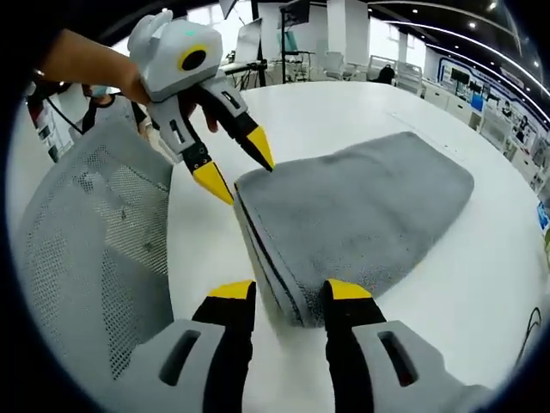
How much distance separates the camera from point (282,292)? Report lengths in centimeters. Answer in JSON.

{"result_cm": 13.3}

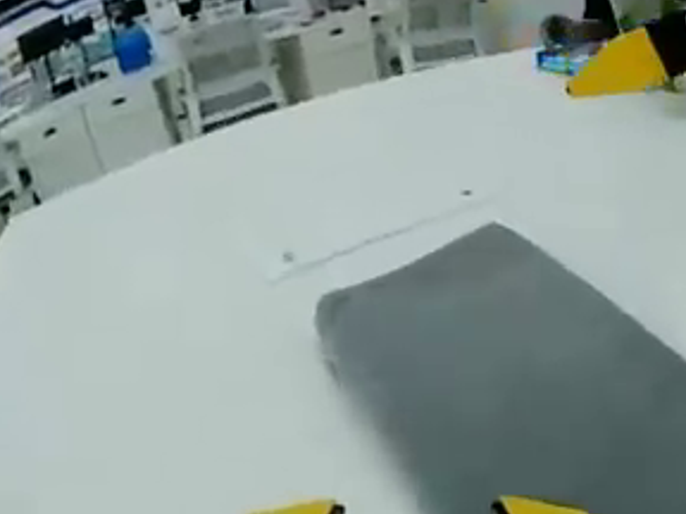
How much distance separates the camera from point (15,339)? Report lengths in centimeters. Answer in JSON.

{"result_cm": 49.2}

